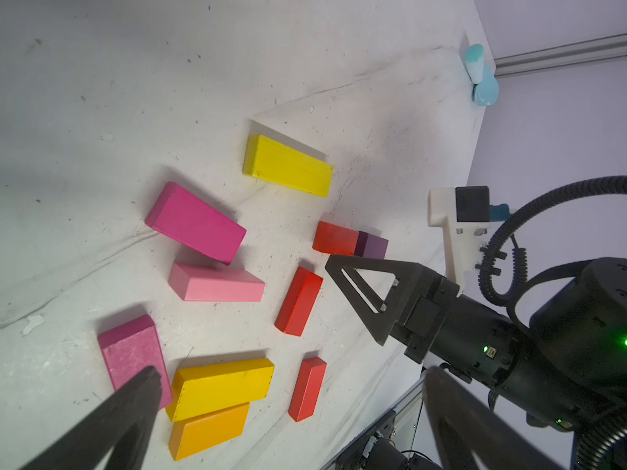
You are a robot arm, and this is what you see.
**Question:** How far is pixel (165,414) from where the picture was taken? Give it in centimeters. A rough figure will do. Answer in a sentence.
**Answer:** Pixel (165,414) sits 19 centimeters from the camera.

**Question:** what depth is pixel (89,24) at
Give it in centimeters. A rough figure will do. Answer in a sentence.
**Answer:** Pixel (89,24) appears at a camera distance of 12 centimeters.

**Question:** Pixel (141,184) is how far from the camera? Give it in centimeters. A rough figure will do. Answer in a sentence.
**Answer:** The z-distance from the camera to pixel (141,184) is 15 centimeters.

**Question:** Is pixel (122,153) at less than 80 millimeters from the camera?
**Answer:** no

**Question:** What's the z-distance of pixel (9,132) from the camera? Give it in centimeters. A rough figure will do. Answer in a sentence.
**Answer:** Seen from the camera, pixel (9,132) lies at a depth of 11 centimeters.

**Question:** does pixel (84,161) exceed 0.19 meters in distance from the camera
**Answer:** no

